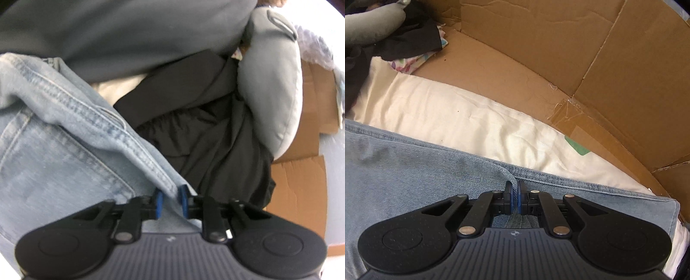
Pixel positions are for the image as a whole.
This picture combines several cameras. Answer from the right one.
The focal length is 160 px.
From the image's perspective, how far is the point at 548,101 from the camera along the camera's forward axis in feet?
0.773

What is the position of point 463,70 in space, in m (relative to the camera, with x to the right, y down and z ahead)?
(-0.098, -0.137, 0.245)

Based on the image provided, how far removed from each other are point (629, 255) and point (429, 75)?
327 mm

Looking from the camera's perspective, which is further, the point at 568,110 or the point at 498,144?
the point at 568,110

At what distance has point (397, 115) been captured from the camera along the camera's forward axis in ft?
0.587

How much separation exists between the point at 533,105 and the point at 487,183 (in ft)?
0.458

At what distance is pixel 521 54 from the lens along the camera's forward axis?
0.779ft

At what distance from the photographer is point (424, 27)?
0.235 m

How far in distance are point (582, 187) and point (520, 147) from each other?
0.280ft

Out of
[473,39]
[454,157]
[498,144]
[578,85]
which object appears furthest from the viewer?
[473,39]

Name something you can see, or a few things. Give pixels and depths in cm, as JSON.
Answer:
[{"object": "cardboard box", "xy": [560, 43], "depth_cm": 17.7}, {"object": "white cloth", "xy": [453, 112], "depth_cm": 19.2}, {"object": "jeans", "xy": [409, 168], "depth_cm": 13.8}]

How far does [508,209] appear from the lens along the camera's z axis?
0.095 meters

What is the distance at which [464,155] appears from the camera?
0.142 meters

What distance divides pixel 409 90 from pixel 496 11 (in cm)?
18.5

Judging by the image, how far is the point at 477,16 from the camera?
214 millimetres

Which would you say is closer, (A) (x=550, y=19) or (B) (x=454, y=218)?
(B) (x=454, y=218)

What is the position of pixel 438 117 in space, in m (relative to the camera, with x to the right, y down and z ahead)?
(-0.103, -0.040, 0.186)

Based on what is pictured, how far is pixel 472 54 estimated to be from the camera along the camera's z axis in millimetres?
258
